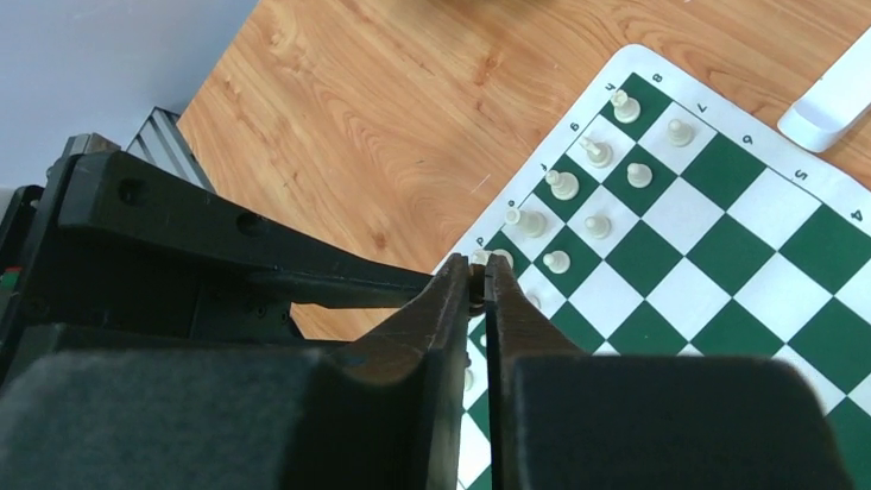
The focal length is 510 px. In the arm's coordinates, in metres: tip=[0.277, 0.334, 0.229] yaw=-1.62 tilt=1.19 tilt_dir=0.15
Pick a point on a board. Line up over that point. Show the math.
Board: pixel (757, 261)
Where the gripper would land: (630, 311)
Offset right in the picture ≈ 0.078 m
Offset up in the picture ≈ 0.027 m
Picture right, in the arm's axes = (cos(yaw), sin(yaw)) = (cos(-1.62), sin(-1.62)) = (-0.049, -0.999)
Picture up, in the arm's axes = (-sin(yaw), cos(yaw)) = (0.999, -0.049)
Move = offset right × picture right + offset up × picture up = 0.078 × (-0.049, -0.999) + 0.027 × (0.999, -0.049) = (0.023, -0.079) m
Target = tip + move = (0.277, 0.334) + (0.023, -0.079) = (0.300, 0.255) m
Distance to move = √(0.023² + (-0.079)²) = 0.082 m
Lined up to begin with (within 0.02 m)? 0.082 ≥ 0.02, so no
